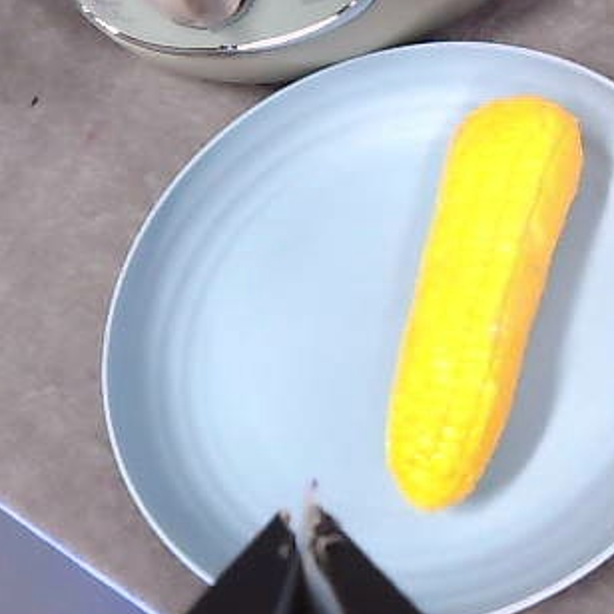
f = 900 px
> the corn seen at (487, 298) how wide
Somewhere near 3.7 cm.
> The corn seen at (487, 298) is how far from the plate seen at (230, 343)?
Best guess: 10.3 cm.
> The plate seen at (230, 343) and the corn seen at (487, 298): which one is nearer to the camera?
I'd say the corn.
> How long is it, the corn seen at (487, 298)?
I'd say 13.0 cm.
